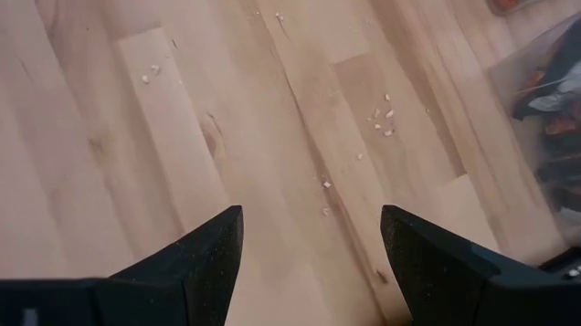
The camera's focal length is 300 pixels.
Q: The point at x=234, y=163 or the point at x=541, y=214: which one is farther away from the camera?
A: My answer is the point at x=541, y=214.
Q: Give me the depth of the point at x=339, y=72. (Unit: inches)
A: Depth: 11.5in.
Q: What distance is the point at x=402, y=282 from the camera at in inches?
A: Looks like 3.6in.
Q: Could you estimate how much farther the point at x=530, y=211 is from the camera than the point at x=208, y=247 in inches?
A: Roughly 9.3in.
Q: How far are the point at x=402, y=282 and the point at x=431, y=202 from each other in inches?
A: 8.9in
Q: is the camera less than 7in away from the point at x=431, y=202
A: Nope.
Q: Could you work out the distance between the point at x=541, y=214 and the point at x=234, y=163 in inches?
A: roughly 12.7in
